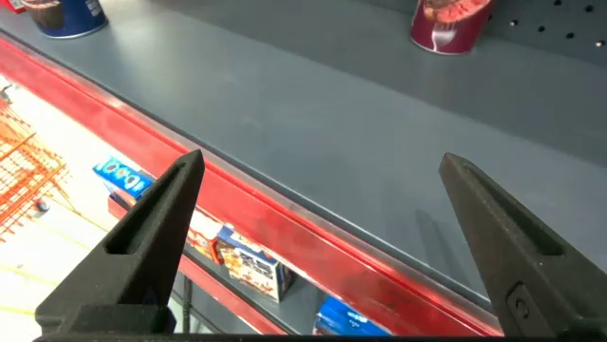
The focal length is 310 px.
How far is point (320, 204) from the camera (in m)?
0.216
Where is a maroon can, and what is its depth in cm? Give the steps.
Pixel: (450, 20)
Edge pixels: (412, 27), (484, 27)
Apparent size = 484 - 412 = 72 px
True size ~ 7.0 cm
Depth = focal length * true size / apparent size = 310 * 7.0 / 72 = 30.1 cm
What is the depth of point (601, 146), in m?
0.269
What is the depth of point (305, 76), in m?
0.302
